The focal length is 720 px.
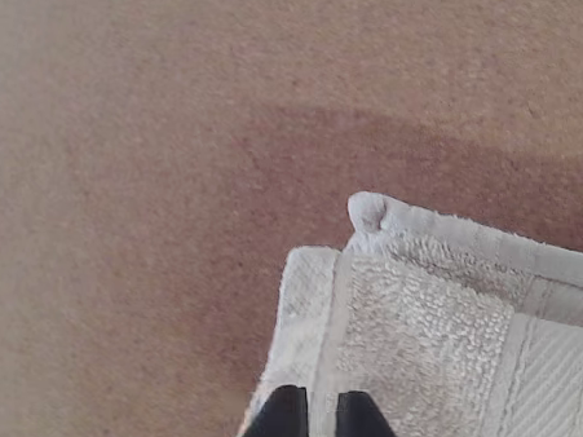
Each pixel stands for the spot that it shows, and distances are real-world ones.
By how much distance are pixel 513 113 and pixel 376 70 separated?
0.051 metres

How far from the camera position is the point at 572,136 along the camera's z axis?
8.23 inches

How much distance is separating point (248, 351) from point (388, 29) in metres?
0.122

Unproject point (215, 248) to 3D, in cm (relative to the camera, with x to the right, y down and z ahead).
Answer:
(-2.7, 1.1, 25.1)

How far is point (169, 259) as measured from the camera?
0.844ft

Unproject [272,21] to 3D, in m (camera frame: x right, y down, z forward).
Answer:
(-0.008, -0.076, 0.264)

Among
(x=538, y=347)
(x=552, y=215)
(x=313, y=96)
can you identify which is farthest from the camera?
(x=313, y=96)

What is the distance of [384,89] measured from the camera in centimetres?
23.8

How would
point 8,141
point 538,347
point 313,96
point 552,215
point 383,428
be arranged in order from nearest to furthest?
1. point 383,428
2. point 538,347
3. point 552,215
4. point 313,96
5. point 8,141

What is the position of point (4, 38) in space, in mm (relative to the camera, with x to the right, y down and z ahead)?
(-151, -95, 330)

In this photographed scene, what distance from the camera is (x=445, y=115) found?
0.747ft

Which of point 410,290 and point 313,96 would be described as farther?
point 313,96

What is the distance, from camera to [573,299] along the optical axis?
189 mm

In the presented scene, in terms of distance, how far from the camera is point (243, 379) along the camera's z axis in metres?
0.236

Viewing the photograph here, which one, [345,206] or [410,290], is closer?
[410,290]

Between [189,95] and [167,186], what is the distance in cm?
3.7

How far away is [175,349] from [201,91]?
9.8cm

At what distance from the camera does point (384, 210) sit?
0.729ft

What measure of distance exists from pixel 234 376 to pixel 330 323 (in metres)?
0.068

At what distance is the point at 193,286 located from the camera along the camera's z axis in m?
0.251

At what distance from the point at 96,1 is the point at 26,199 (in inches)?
3.80

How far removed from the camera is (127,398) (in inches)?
9.95

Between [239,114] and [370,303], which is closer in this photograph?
[370,303]
